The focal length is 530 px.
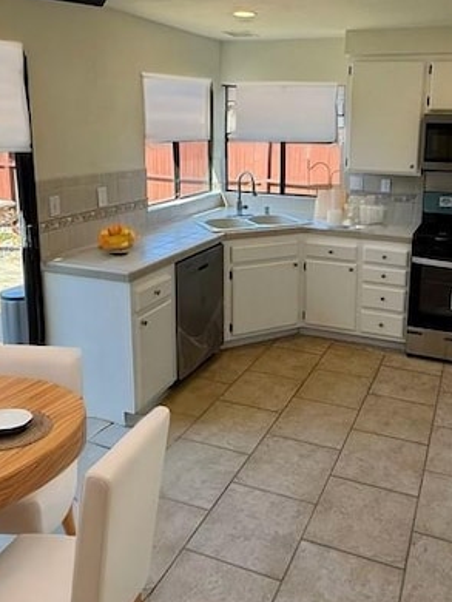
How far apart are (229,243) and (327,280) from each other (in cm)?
85

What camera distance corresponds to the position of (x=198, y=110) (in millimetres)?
4622

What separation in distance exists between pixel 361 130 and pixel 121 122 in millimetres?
1831

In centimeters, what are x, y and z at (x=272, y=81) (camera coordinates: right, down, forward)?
(43, -203, 458)

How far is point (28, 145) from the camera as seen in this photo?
3.04 meters

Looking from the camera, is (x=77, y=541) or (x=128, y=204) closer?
(x=77, y=541)

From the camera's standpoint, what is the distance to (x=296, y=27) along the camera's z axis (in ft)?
12.5

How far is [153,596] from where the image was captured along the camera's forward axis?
2.23 m

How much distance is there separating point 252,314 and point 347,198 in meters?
1.29

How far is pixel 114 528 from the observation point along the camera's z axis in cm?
148

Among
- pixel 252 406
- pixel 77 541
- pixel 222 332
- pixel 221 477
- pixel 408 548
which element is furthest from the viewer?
pixel 222 332

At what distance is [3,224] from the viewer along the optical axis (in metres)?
3.22

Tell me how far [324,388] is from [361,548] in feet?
4.39

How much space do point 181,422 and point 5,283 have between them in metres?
1.39

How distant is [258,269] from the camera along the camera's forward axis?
4033 mm

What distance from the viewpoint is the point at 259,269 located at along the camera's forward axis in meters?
4.04

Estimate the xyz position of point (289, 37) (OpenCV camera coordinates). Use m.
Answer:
(0.56, -2.34, 4.34)

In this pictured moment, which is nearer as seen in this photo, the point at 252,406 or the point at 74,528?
the point at 74,528

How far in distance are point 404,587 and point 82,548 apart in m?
1.35

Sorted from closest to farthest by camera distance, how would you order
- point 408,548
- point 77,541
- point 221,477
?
point 77,541
point 408,548
point 221,477

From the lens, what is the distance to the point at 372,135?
3941mm

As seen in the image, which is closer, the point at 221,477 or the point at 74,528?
the point at 74,528

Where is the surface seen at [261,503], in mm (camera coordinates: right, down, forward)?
(190, 899, 2641)
